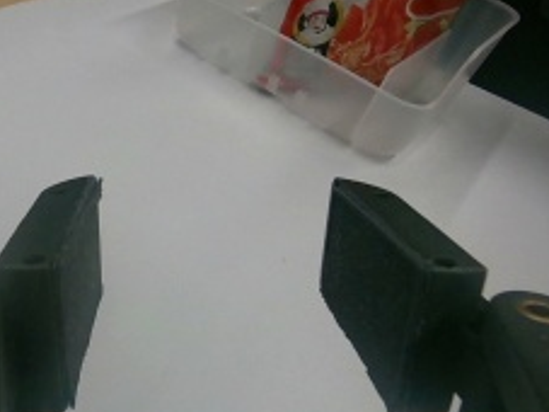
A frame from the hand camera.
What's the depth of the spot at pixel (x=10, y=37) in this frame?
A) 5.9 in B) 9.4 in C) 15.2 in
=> C) 15.2 in
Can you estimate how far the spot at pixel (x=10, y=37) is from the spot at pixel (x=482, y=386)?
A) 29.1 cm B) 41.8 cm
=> B) 41.8 cm
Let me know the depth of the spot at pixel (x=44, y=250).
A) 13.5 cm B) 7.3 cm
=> B) 7.3 cm
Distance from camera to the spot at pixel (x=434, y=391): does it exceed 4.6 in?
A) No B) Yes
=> A) No
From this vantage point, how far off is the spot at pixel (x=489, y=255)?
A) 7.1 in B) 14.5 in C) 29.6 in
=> B) 14.5 in
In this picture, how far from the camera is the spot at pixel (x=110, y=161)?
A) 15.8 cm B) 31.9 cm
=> B) 31.9 cm
